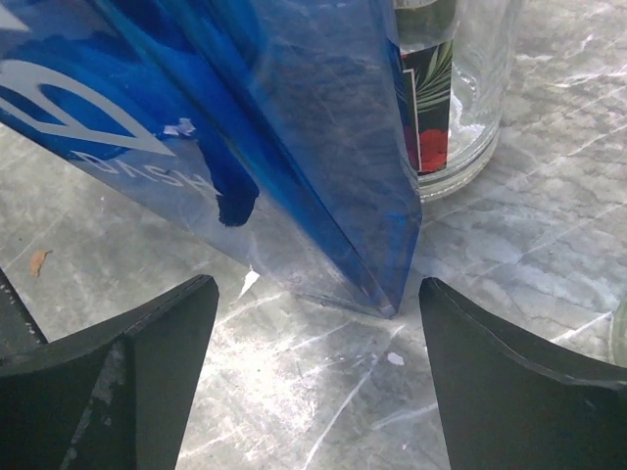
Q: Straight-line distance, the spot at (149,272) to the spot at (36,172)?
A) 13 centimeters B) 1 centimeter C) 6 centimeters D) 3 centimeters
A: A
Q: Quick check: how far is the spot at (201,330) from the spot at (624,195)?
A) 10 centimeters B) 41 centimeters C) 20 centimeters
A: C
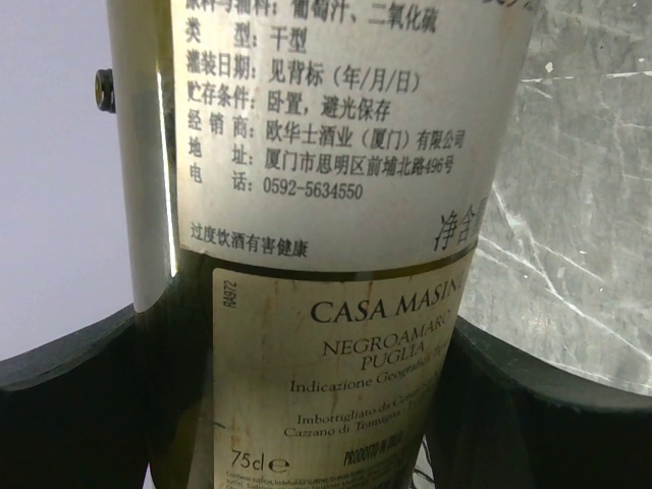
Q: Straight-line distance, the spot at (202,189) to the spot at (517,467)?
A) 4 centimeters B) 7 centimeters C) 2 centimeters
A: B
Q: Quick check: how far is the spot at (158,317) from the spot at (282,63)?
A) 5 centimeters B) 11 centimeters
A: A
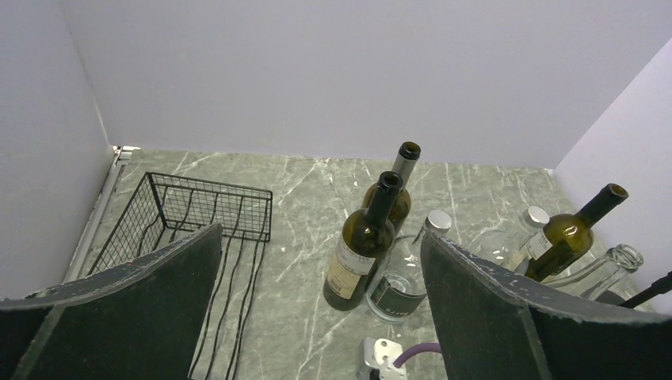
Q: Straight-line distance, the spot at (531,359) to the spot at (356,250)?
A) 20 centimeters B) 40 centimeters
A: B
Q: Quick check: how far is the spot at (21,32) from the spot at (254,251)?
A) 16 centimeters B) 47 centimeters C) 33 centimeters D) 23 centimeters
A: B
